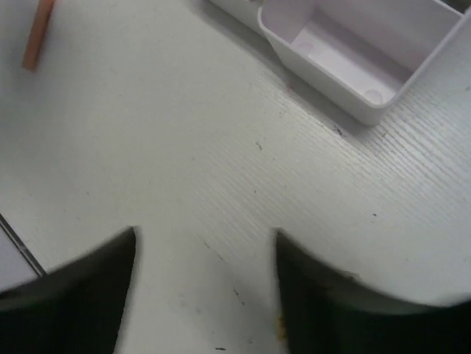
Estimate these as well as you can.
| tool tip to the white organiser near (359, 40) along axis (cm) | 16 |
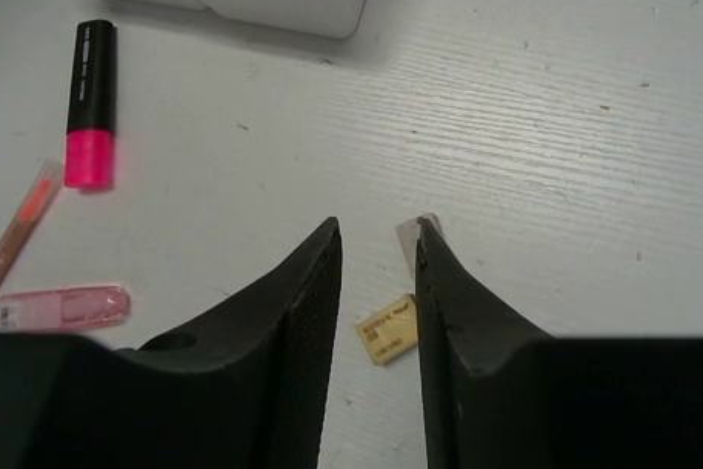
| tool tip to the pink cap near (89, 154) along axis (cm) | 15 |
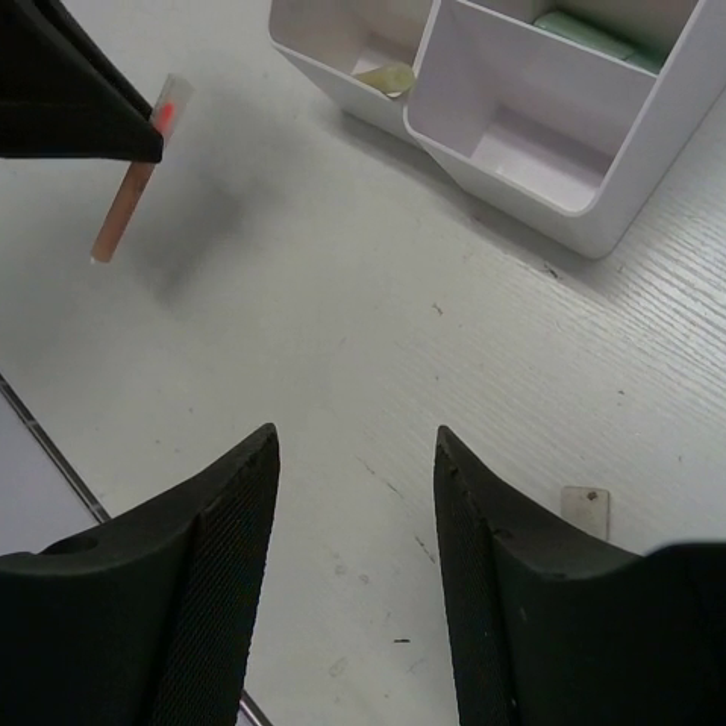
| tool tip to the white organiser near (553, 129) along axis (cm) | 20 |
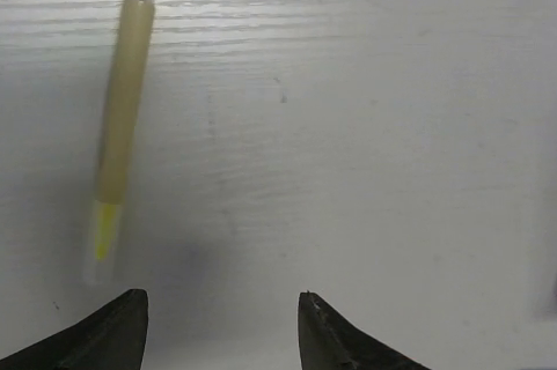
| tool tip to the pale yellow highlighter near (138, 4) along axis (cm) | 10 |
